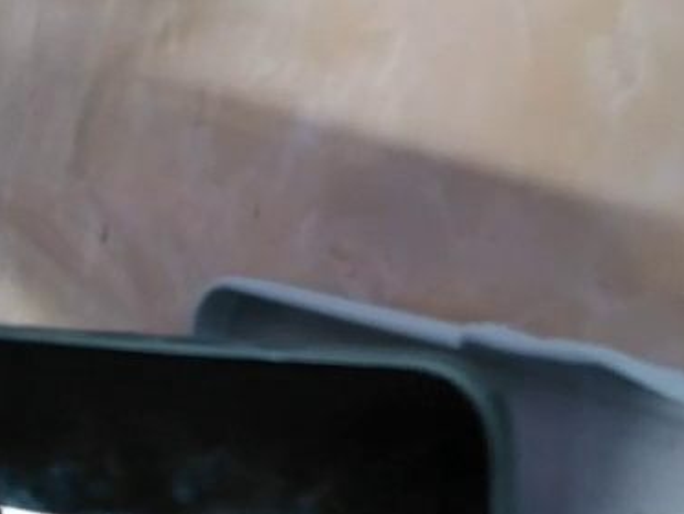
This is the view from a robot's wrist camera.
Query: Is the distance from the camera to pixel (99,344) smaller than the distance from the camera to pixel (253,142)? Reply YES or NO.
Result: YES.
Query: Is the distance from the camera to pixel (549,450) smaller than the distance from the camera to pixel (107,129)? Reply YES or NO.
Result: YES.
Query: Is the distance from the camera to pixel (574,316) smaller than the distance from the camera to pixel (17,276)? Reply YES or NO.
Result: YES.
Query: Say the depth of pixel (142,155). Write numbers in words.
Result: Twenty-six centimetres.
